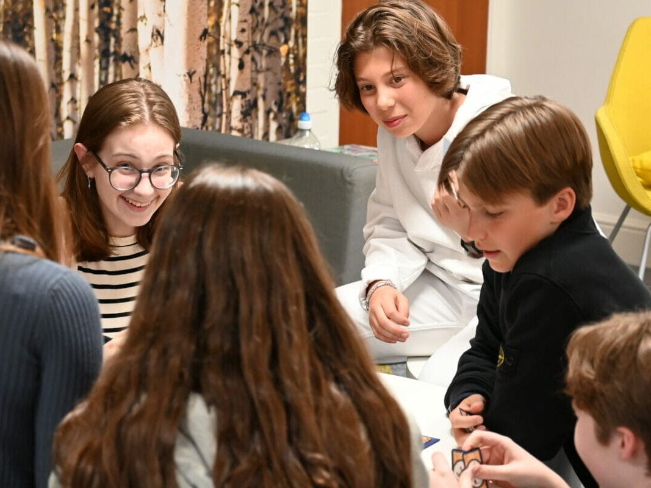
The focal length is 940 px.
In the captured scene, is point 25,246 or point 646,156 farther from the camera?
point 646,156

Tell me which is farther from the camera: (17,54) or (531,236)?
(531,236)

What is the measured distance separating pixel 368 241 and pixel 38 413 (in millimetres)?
1584

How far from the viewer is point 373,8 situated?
2.43 meters

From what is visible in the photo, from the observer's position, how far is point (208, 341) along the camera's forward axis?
96cm

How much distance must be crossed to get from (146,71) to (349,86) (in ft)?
3.83

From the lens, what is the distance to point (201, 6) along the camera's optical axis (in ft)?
11.6

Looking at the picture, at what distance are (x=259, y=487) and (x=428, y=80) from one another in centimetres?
164

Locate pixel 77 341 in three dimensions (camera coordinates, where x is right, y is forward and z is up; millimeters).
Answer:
(-301, 1143, -118)

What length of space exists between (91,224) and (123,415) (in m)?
1.09

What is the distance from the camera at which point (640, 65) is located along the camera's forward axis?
4012 millimetres

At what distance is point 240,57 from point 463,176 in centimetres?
236

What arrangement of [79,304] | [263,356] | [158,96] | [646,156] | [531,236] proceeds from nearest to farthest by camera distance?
[263,356]
[79,304]
[531,236]
[158,96]
[646,156]

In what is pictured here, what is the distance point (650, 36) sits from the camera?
401cm

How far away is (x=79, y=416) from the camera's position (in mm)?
994

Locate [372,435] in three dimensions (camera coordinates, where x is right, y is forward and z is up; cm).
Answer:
(5, 101, -21)

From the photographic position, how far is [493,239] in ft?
5.13

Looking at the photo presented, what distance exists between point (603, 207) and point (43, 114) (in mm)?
3830

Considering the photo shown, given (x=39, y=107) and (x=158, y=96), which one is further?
(x=158, y=96)

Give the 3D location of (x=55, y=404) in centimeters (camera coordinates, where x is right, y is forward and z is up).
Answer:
(-33, 116, -20)

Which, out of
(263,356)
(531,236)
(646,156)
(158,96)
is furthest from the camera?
(646,156)

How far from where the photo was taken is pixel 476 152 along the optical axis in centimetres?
152

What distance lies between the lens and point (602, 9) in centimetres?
447
